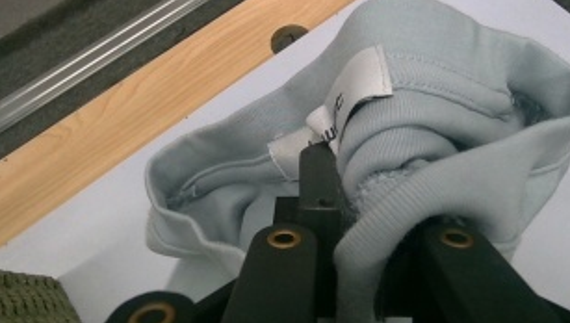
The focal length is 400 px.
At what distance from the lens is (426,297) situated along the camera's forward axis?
73 mm

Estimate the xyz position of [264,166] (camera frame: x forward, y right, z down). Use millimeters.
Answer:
(176, -9, 2)

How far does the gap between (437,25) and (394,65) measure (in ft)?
0.069

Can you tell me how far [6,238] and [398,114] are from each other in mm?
433

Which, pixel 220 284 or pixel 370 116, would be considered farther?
pixel 220 284

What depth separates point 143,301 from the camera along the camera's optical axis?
6.2cm

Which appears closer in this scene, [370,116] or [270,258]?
[270,258]

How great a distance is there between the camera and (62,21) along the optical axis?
4.159 feet

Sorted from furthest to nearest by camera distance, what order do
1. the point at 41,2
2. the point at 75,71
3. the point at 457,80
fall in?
the point at 41,2, the point at 75,71, the point at 457,80

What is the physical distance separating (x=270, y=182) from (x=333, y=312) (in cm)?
10.0

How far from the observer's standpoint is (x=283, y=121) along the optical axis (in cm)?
16.5

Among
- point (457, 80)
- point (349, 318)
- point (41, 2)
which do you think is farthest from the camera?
point (41, 2)

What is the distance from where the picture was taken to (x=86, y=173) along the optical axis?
0.419 m

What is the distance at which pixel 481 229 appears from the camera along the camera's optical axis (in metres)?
0.085

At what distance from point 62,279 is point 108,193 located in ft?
0.272

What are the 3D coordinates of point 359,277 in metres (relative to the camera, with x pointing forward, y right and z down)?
(0.079, 0.015, 0.023)

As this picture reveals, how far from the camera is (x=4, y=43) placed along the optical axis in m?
1.250

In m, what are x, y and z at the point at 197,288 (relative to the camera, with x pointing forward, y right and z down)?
(0.353, -0.075, 0.110)

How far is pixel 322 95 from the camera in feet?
0.495

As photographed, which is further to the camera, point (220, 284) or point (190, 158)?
point (220, 284)

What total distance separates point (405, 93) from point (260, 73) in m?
0.339

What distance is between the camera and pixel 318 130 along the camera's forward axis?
145 mm

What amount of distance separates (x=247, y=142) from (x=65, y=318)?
264 millimetres
